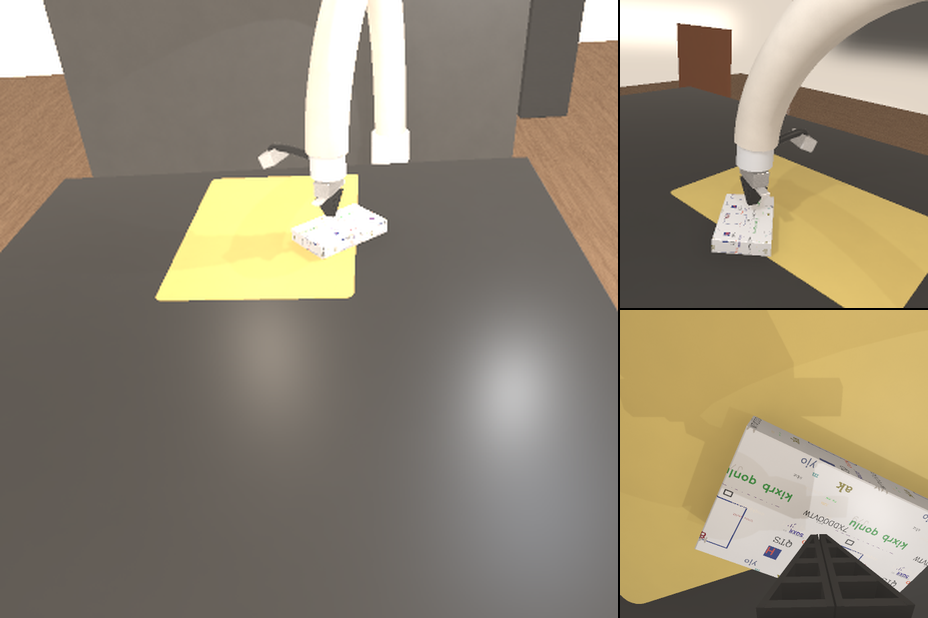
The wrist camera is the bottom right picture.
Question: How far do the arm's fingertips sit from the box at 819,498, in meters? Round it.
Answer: ~0.03 meters

